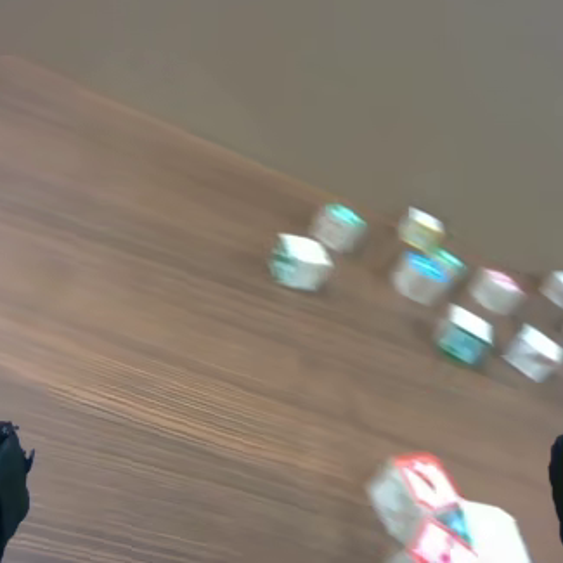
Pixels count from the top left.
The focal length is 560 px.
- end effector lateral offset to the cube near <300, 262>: 0.001 meters to the right.
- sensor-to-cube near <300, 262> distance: 0.424 meters.
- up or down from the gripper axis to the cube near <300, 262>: Down.
